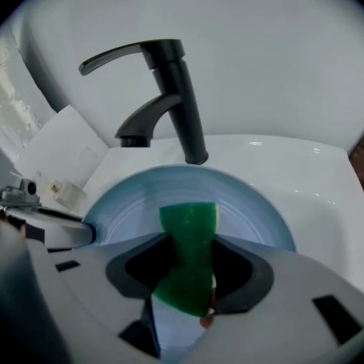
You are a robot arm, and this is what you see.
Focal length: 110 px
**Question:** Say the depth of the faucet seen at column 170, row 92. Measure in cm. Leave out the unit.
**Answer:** 9.8

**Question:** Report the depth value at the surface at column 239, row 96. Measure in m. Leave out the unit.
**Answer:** 0.148

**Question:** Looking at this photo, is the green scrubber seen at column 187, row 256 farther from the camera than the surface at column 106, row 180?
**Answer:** No.

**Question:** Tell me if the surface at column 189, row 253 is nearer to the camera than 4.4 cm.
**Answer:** No.

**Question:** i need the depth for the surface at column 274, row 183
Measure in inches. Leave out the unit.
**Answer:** 5.3

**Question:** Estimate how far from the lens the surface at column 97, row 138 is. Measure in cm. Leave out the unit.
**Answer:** 34.0

